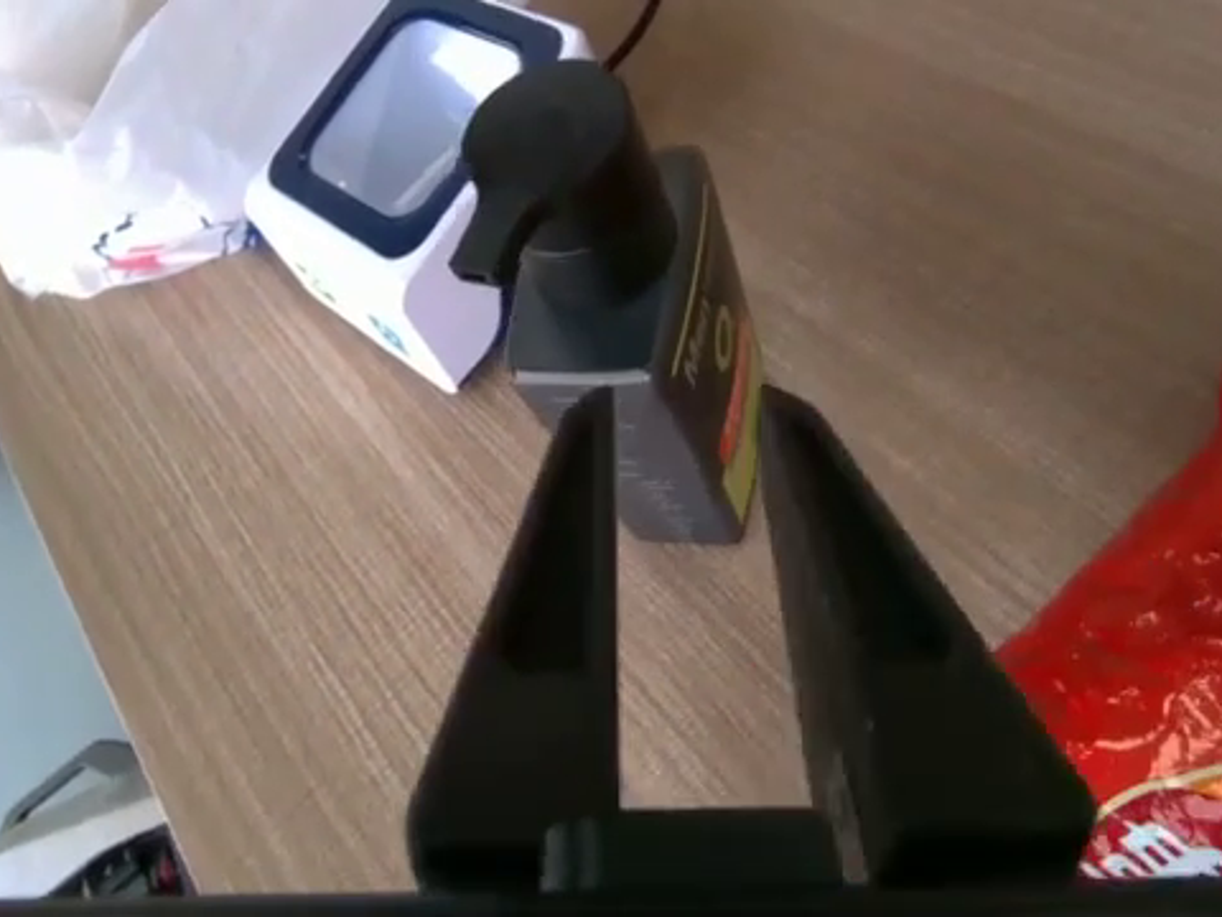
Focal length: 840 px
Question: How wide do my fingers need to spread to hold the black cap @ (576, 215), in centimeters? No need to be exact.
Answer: 3cm.

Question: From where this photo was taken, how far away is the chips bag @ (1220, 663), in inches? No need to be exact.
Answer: 6in.

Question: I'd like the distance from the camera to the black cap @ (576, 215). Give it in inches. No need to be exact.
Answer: 6in.

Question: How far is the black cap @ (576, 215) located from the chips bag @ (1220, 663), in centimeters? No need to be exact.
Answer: 14cm.

